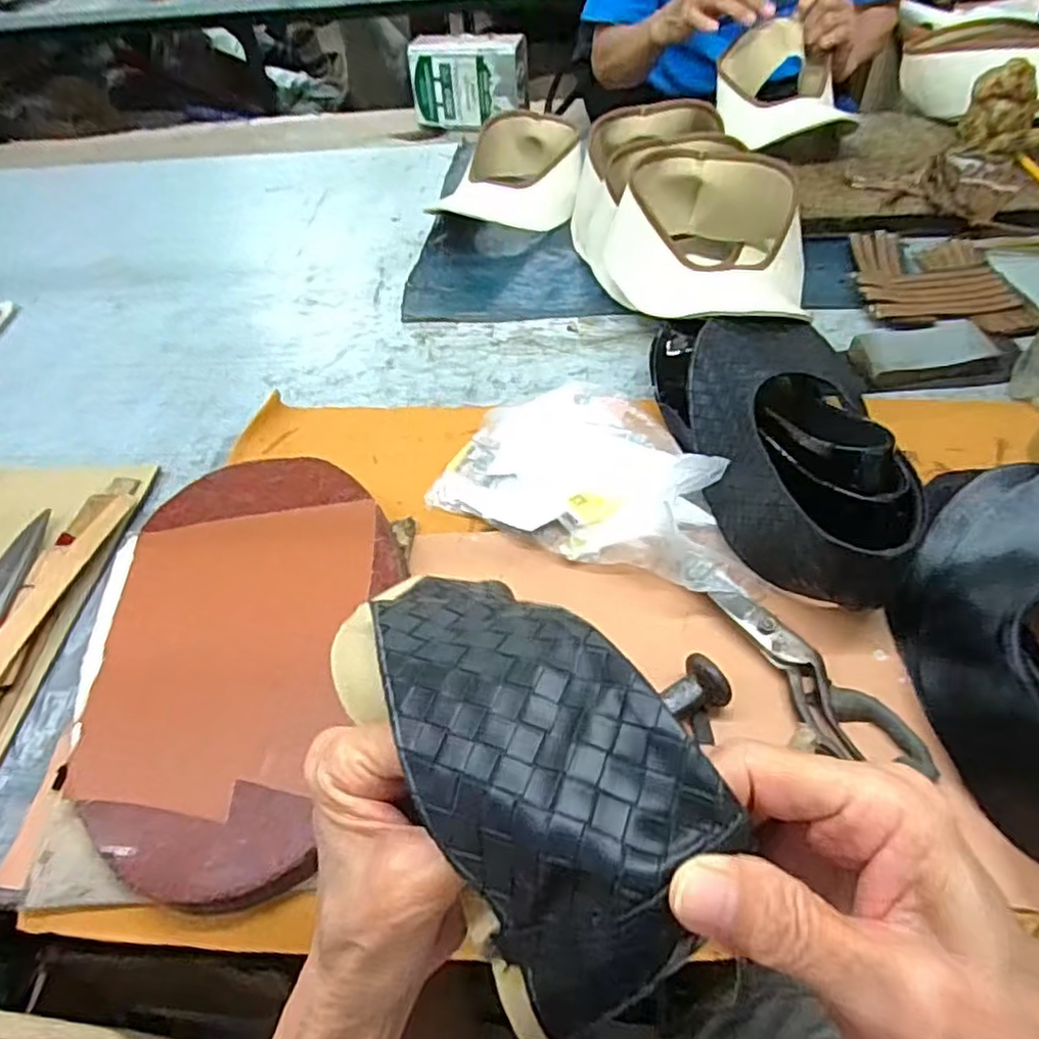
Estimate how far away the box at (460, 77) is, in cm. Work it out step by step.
Edge pixels: (410, 82), (528, 82)
Real size ≈ 24.8 cm
Size in the image = 528 − 410 = 118 px
Focal length ≈ 690 px
Depth = focal length × real size ÷ size in the image = 690 × 24.8 ÷ 118 = 145.0 cm
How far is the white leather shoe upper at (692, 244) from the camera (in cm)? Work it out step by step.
Edge pixels: (604, 245), (803, 245)
Real size ≈ 18.0 cm
Size in the image = 803 − 604 = 199 px
Depth = focal length × real size ÷ size in the image = 690 × 18.0 ÷ 199 = 62.4 cm
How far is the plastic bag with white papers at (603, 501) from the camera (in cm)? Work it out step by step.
Edge pixels: (441, 473), (742, 591)
Real size ≈ 24.0 cm
Size in the image = √((742 − 441)² + (591 − 473)²) = 323 px
Depth = focal length × real size ÷ size in the image = 690 × 24.0 ÷ 323 = 51.3 cm
